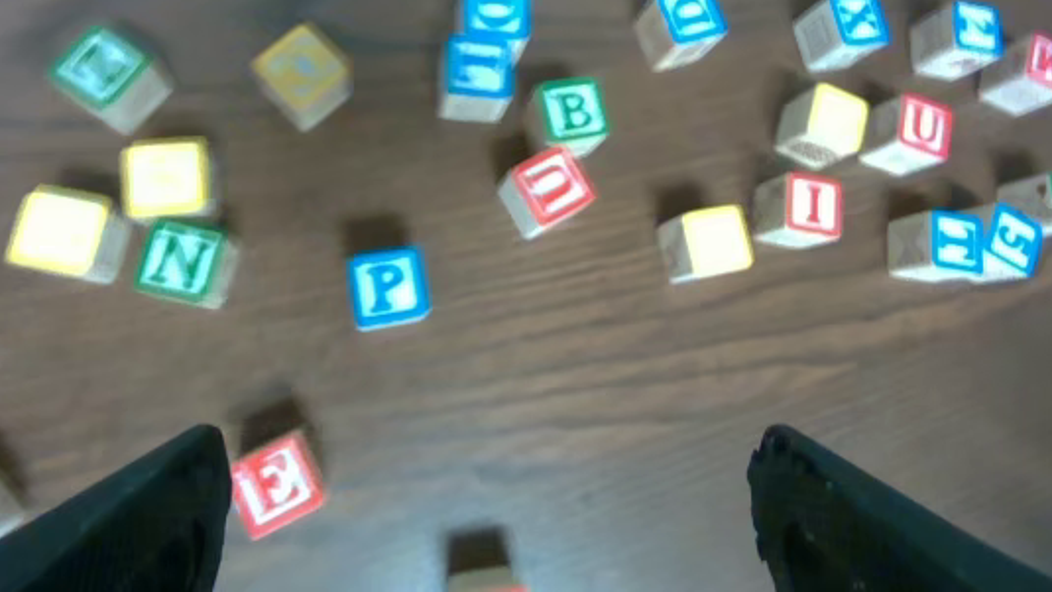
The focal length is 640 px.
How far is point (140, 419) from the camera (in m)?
0.273
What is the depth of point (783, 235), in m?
0.321
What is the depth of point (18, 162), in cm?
28.4
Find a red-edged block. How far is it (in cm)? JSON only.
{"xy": [280, 494], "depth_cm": 24.9}
